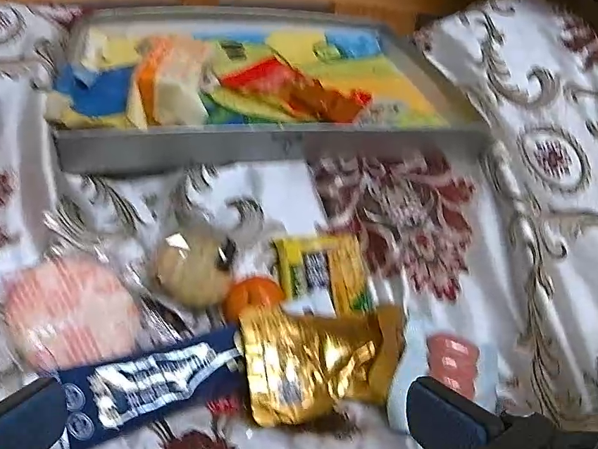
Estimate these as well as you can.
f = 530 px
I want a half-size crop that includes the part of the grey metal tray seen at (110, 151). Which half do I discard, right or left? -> right
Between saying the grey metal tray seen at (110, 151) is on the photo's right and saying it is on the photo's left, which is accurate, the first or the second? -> the second
